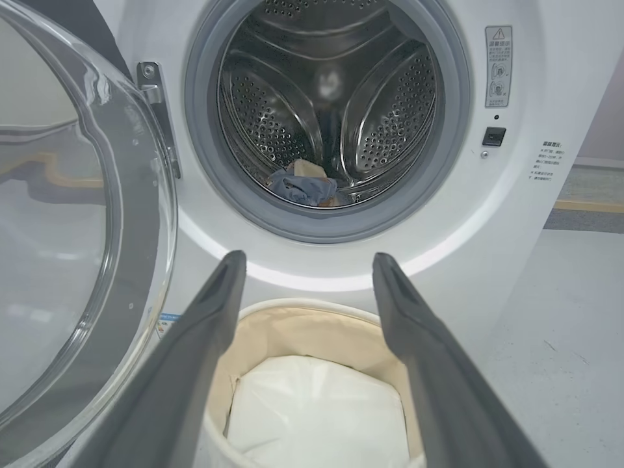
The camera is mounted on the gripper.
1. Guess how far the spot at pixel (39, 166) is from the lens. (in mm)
247
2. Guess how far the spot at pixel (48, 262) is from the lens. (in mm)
275
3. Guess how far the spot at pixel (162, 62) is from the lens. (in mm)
353
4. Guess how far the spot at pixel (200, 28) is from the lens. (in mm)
327
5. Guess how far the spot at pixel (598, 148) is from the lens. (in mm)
1227
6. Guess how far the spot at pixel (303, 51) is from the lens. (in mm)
616
